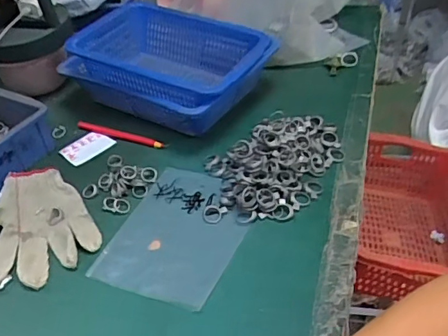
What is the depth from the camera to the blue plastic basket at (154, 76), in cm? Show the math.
Opposite edges: (75, 33), (249, 92)
Real span parallel to the image plane ≈ 28.7 cm
Span in the image = sqrt((249 - 75)^2 + (92 - 33)^2) = 184 px
Focal length ≈ 480 px
Distance = focal length * real span / span in the image = 480 * 28.7 / 184 = 74.9 cm
